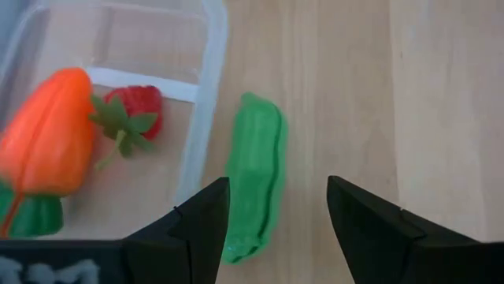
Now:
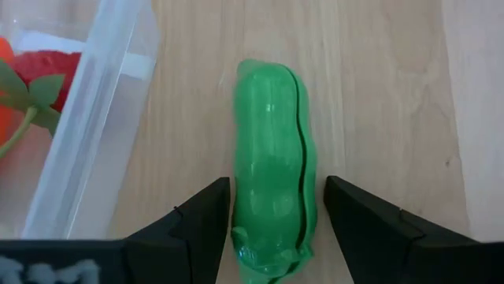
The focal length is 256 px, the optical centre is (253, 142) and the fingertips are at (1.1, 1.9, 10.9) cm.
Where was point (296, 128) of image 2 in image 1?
[272, 152]
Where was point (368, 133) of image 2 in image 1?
[331, 155]
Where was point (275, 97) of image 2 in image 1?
[261, 126]
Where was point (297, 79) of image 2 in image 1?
[280, 113]
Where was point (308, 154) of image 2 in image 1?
[279, 171]
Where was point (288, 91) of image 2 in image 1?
[272, 123]
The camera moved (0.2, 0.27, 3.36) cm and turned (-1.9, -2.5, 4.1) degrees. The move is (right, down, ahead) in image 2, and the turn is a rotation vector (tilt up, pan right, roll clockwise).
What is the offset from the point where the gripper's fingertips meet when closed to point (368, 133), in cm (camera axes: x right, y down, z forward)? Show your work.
Same point in image 1: (331, 155)
Lens distortion: small
With the camera's turn undone = (331, 155) rotated by (1.9, 2.5, -4.1) degrees = (344, 141)
Disparity in x = 344 - 368 = -24 px
Pixels from centre = 344 - 253 = 91 px
Depth = (focal length × move right - pixels from centre × move ahead) / disparity = (256 × 0.2 - 91 × 3.36) / (-24) = (51.2 - 305.76) / (-24) = -254.56 / (-24) = 10.6 cm
Right of the camera = (x - centre x) × depth / focal length = (368 - 253) × 10.6 / 256 = 4.8 cm
Down from the camera = (y - centre y) × depth / focal length = (133 - 142) × 10.6 / 256 = -0.4 cm
Offset = (right, down, depth) - fingertips = (4.8, -0.4, 10.6) - (1.1, 1.9, 10.9) = (3.7, -2.3, -0.3) cm
Between the fingers? no
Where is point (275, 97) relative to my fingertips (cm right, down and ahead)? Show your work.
Same point in image 1: (261, 126)
Lens distortion: small
With the camera's turn undone = (261, 126) rotated by (1.9, 2.5, -4.1) degrees = (271, 116)
Disparity in y = 116 - 97 = 19 px
Pixels from centre = 116 - 142 = -26 px
Depth = (focal length × move down - pixels from centre × move ahead) / disparity = (256 × 0.27 - (-26) × 3.36) / 19 = (69.12 - (-87.36)) / 19 = 156.48 / 19 = 8.2 cm
Right of the camera = (x - centre x) × depth / focal length = (275 - 253) × 8.2 / 256 = 0.7 cm
Down from the camera = (y - centre y) × depth / focal length = (97 - 142) × 8.2 / 256 = -1.4 cm
Offset = (right, down, depth) - fingertips = (0.7, -1.4, 8.2) - (1.1, 1.9, 10.9) = (-0.4, -3.3, -2.7) cm
Between the fingers? no
